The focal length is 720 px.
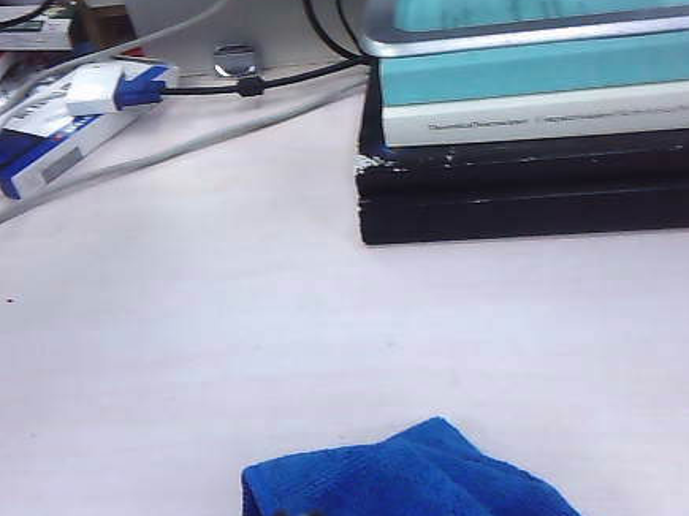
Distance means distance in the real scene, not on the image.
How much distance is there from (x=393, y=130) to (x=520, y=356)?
0.159m

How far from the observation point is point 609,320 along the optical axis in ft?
1.222

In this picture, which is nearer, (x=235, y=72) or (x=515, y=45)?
(x=515, y=45)

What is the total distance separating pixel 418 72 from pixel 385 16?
6.6 centimetres

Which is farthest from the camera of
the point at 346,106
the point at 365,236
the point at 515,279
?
the point at 346,106

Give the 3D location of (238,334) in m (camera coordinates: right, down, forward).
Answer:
(-0.059, 0.043, 0.407)

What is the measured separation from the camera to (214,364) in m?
0.391

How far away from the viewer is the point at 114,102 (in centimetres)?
59.7

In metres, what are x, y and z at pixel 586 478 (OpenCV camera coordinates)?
(0.103, 0.094, 0.307)

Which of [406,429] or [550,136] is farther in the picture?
[550,136]

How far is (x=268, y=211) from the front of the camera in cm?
49.5

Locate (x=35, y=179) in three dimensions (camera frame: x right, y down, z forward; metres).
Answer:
(-0.236, -0.060, 0.559)

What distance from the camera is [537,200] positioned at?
1.370ft

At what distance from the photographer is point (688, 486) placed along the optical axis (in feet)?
0.975

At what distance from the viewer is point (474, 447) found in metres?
0.316

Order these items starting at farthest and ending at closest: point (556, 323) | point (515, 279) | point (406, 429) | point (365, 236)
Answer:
point (365, 236) → point (515, 279) → point (556, 323) → point (406, 429)

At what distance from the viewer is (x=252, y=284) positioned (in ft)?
1.436

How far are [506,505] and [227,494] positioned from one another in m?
0.135

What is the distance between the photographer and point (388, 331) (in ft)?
1.279

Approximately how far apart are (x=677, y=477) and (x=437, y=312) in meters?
0.143

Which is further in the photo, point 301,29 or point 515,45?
point 301,29

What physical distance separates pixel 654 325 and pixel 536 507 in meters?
0.157

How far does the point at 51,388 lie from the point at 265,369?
118mm
